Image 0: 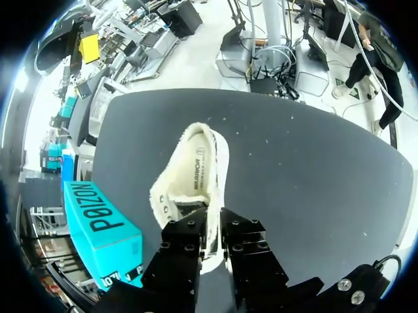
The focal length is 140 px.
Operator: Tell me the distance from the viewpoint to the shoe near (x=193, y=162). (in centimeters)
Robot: 22.8
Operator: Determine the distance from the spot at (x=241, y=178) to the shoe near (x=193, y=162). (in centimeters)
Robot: 8.4
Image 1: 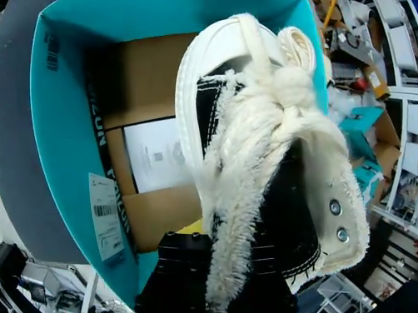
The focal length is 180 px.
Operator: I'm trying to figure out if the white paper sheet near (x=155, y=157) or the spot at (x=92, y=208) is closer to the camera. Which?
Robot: spot at (x=92, y=208)
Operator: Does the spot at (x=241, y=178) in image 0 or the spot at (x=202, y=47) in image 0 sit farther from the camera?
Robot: spot at (x=202, y=47) in image 0
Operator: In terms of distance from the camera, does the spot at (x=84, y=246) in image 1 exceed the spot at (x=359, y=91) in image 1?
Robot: No.
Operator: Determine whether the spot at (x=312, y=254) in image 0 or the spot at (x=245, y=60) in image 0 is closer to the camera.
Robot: spot at (x=312, y=254) in image 0
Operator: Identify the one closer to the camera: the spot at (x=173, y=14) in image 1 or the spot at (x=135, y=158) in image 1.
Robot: spot at (x=173, y=14) in image 1
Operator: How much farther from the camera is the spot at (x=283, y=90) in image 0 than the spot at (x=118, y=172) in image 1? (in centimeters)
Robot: 52.8
